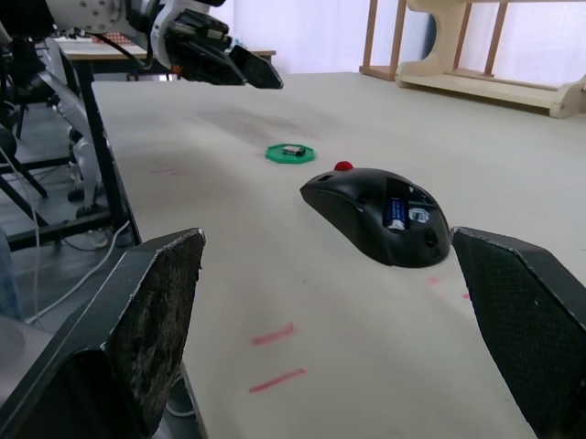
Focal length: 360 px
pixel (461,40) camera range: 82 centimetres
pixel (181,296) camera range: 8 centimetres
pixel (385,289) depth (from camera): 18 centimetres
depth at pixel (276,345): 15 centimetres
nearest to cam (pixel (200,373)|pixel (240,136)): Pixel (200,373)
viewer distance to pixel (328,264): 20 centimetres
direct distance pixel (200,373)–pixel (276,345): 3 centimetres
